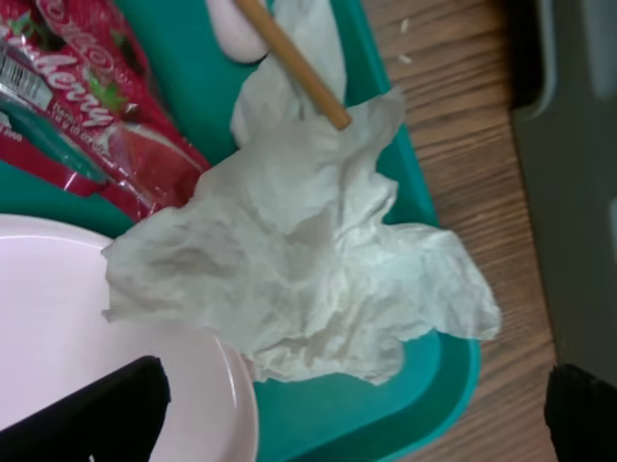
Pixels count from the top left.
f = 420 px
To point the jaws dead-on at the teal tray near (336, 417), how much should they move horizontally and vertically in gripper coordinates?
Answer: You'd move 0.4 inches to the left and 4.3 inches down.
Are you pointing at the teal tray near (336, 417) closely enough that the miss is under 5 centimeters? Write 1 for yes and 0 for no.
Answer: 0
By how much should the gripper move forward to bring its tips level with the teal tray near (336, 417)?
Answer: The teal tray near (336, 417): 3.2 inches.
